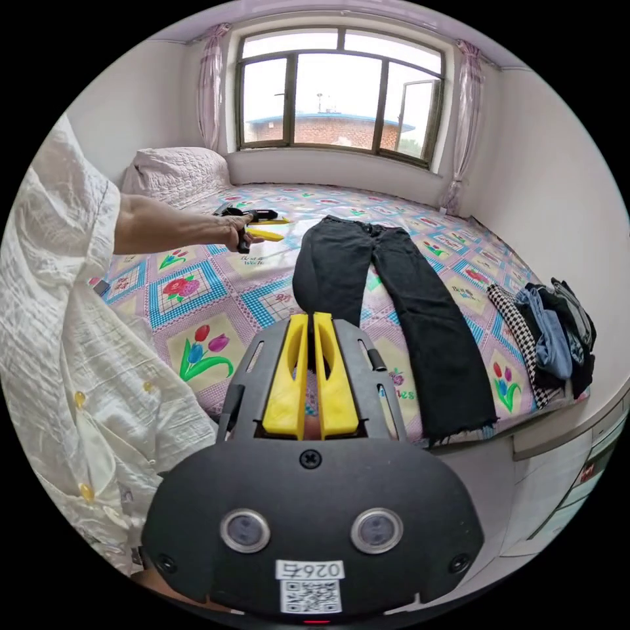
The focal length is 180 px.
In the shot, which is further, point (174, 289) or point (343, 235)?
point (343, 235)

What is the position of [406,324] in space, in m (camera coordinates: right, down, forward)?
(0.196, 0.009, 0.370)

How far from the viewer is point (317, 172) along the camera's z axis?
131.1 centimetres

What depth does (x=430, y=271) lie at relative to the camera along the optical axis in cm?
53.6

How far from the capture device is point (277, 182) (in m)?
1.40

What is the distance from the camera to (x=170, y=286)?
42.1cm

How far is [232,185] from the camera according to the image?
1.38m

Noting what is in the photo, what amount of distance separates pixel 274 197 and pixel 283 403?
1290 millimetres

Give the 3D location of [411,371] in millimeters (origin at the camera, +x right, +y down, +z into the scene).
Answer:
(180, 96, 313)

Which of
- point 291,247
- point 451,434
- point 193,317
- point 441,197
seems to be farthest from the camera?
point 441,197

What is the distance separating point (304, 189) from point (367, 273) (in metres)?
1.16

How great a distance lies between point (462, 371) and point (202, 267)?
2.366 feet

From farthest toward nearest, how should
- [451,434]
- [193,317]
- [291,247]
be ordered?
[291,247] → [193,317] → [451,434]

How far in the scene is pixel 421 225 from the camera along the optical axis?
0.90 m

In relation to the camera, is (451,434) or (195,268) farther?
(195,268)

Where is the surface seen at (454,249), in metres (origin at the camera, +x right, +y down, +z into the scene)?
(0.708, -0.362, 0.743)

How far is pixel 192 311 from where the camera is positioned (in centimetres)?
37.1

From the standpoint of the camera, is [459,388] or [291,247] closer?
[459,388]

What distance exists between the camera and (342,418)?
0.203 feet

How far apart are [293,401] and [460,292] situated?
2.144 feet

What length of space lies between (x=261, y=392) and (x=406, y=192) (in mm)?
1935

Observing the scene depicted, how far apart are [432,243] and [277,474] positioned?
982 millimetres

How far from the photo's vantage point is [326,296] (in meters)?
0.42
